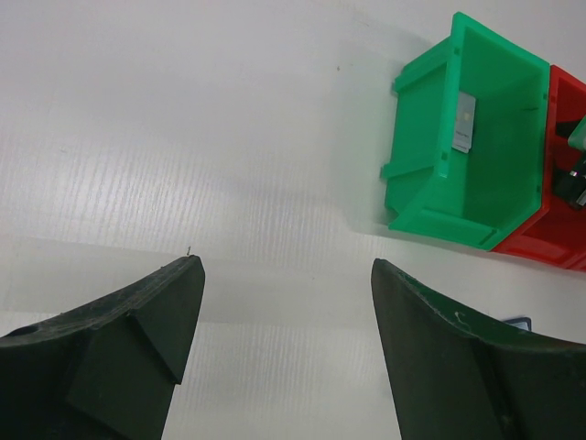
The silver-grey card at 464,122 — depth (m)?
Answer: Roughly 0.376 metres.
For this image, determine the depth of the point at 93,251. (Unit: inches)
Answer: Roughly 9.8 inches.
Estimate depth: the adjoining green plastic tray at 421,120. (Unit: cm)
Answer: Roughly 30.2 centimetres.
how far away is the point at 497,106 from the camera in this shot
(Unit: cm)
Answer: Roughly 35.9 centimetres.
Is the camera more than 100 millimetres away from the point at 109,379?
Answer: No.
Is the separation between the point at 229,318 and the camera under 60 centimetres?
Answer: Yes.
